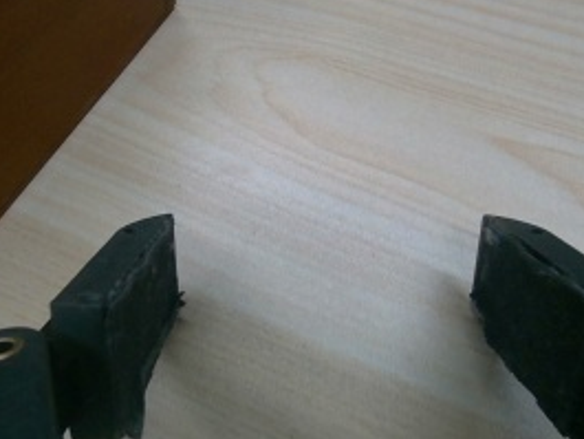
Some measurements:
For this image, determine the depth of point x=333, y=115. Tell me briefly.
Point x=333, y=115 lies at roughly 5.2 inches from the camera.
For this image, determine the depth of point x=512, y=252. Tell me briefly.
Point x=512, y=252 lies at roughly 3.1 inches from the camera.
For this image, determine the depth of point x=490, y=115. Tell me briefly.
Point x=490, y=115 lies at roughly 5.2 inches from the camera.
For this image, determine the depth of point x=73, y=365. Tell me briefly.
Point x=73, y=365 lies at roughly 2.5 inches from the camera.
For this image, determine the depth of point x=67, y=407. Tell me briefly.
Point x=67, y=407 lies at roughly 2.5 inches from the camera.
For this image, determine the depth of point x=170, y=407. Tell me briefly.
Point x=170, y=407 lies at roughly 3.8 inches from the camera.
